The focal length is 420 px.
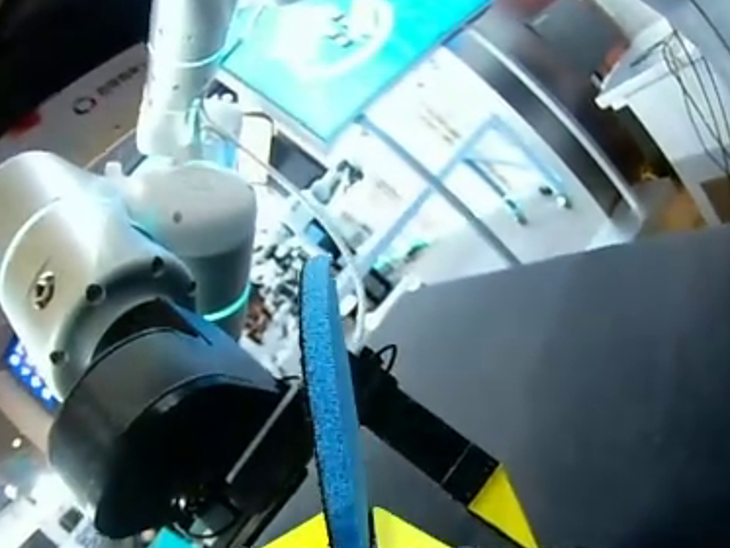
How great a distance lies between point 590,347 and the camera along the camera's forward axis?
305mm

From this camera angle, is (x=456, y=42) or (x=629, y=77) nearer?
(x=629, y=77)

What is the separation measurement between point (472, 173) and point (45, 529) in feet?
18.906

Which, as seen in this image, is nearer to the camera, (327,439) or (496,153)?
(327,439)

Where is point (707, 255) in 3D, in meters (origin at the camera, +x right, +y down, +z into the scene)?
(0.271, -0.031, 0.247)

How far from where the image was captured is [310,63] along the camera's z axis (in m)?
1.383

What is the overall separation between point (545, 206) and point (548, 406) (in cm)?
276.3

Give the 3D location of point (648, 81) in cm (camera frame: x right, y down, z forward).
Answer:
(64.4, -48.5, 72.1)

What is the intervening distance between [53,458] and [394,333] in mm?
730

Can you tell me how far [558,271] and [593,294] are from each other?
9.3 cm

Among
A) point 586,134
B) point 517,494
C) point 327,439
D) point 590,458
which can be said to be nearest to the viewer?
point 327,439

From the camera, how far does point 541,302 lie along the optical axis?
0.428 m

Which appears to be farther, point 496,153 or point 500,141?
point 496,153

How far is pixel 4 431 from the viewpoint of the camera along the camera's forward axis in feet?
12.682

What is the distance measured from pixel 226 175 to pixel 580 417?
0.317 metres

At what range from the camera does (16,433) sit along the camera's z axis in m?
3.937

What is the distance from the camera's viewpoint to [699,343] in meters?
0.205

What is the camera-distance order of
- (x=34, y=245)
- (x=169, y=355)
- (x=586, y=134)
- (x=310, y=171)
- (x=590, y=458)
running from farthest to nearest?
1. (x=310, y=171)
2. (x=586, y=134)
3. (x=590, y=458)
4. (x=34, y=245)
5. (x=169, y=355)

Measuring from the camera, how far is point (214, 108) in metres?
0.576

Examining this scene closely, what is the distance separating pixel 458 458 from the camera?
0.446ft

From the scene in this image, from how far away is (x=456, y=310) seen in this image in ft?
2.047

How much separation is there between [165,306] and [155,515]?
84 millimetres

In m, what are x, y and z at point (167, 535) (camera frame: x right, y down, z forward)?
(-0.319, 0.401, 0.506)
